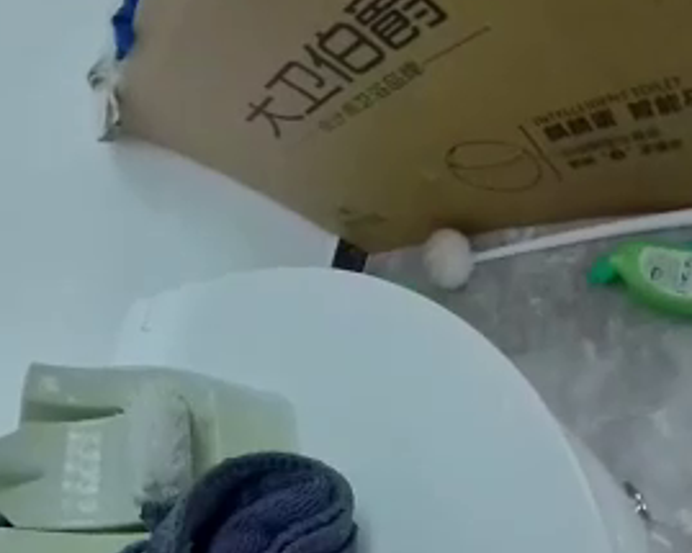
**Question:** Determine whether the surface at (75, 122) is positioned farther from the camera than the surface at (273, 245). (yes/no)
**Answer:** No

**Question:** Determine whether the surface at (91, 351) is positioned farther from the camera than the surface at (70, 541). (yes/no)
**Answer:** Yes

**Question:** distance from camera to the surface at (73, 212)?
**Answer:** ~63.1 cm

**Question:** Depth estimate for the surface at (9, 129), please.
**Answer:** ~57.9 cm

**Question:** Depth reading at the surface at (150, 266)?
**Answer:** ~70.5 cm

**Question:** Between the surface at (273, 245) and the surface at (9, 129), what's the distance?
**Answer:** ~57.7 cm

